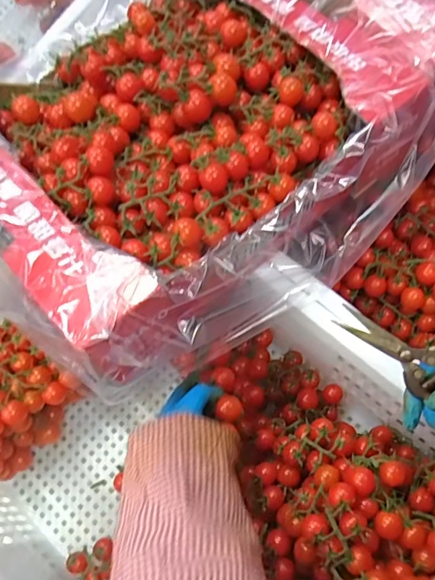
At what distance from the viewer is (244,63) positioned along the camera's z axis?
0.486 m

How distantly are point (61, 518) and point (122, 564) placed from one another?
268 millimetres

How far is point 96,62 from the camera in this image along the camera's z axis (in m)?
0.503

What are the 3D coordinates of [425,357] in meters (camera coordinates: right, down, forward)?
(0.169, 0.056, 0.350)

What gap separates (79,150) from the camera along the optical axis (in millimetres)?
461

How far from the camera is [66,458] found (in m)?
0.584

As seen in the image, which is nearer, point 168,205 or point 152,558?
point 152,558

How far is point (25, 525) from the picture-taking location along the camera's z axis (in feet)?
1.768

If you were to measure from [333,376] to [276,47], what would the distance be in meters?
0.352

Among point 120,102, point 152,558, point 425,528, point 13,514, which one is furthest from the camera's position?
point 13,514

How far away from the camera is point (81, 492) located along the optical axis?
56.5 centimetres

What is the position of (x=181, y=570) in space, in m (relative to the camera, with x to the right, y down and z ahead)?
(-0.024, 0.196, 0.302)

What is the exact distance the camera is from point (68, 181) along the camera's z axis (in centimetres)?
43.7

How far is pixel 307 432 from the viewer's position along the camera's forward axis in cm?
45.8

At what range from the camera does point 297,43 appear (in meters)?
0.480

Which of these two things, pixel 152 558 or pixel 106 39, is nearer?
pixel 152 558

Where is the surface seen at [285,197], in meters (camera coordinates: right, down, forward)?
(0.065, -0.081, 0.432)

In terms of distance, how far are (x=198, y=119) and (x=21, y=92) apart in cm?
18.8

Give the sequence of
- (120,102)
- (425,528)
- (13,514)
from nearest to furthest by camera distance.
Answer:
(425,528), (120,102), (13,514)

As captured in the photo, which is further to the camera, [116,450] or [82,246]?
[116,450]

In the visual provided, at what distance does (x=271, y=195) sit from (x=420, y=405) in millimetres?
227

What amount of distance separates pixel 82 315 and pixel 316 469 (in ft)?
0.853

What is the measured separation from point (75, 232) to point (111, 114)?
14.3cm
